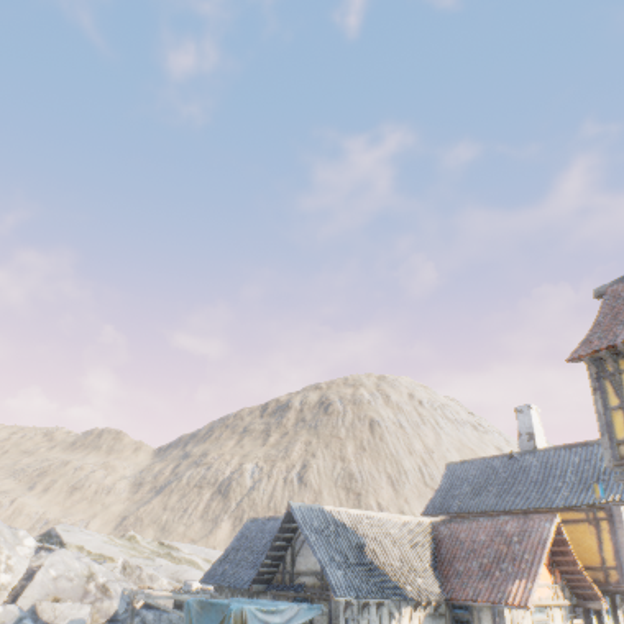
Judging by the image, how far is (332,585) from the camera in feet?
51.8

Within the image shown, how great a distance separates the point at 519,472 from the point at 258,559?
1307 cm

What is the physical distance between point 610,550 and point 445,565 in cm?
623

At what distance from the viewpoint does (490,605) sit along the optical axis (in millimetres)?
17217

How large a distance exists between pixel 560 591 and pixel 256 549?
12058 millimetres

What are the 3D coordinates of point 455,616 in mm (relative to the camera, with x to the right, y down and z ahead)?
(5111, 11070, 18345)

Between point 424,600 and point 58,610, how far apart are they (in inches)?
664

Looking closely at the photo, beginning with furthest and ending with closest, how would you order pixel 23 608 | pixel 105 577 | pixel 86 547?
pixel 86 547
pixel 105 577
pixel 23 608

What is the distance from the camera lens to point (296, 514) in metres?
18.2

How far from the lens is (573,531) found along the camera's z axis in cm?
2151

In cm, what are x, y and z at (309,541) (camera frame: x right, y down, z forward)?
(-14, 793, 1729)

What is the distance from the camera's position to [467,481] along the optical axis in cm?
2711

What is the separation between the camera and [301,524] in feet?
58.4

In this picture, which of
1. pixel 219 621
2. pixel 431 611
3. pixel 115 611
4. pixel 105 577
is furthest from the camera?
pixel 105 577

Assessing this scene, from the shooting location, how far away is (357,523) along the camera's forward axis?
19.8m

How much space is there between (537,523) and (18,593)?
2260 centimetres

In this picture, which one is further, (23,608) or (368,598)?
(23,608)

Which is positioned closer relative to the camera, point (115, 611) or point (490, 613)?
point (490, 613)

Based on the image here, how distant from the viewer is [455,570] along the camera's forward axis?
19.4 meters

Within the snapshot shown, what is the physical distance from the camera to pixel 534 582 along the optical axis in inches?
667

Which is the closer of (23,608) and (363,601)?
(363,601)

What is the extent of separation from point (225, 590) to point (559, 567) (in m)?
13.4

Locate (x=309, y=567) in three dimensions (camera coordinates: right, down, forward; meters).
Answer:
(-0.14, 9.22, 17.95)
